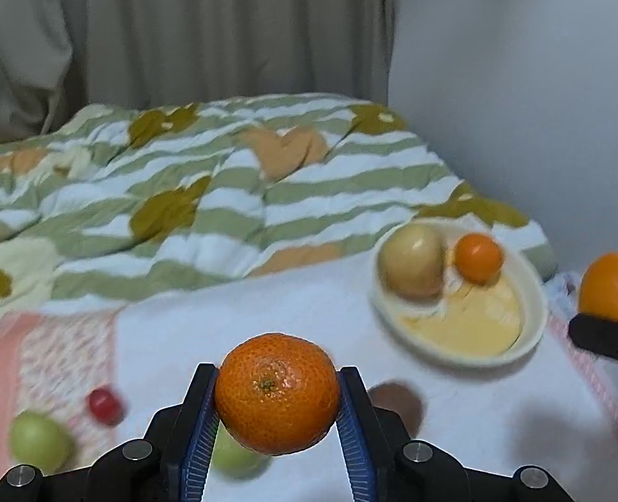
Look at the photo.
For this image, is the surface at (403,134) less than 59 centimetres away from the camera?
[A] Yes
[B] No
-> [B]
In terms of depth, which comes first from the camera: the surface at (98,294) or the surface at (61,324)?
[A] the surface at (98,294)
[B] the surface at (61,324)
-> [B]
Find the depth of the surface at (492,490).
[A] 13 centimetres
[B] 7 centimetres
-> [B]
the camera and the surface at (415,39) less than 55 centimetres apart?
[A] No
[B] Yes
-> [A]
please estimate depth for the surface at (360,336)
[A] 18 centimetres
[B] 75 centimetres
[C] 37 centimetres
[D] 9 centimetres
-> [C]
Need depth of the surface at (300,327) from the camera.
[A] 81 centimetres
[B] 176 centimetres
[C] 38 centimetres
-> [C]
